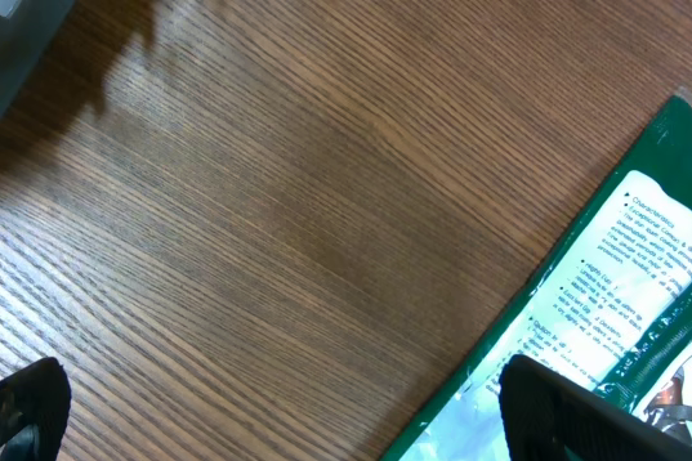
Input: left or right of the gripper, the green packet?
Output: right
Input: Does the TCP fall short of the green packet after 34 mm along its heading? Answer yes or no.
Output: Yes
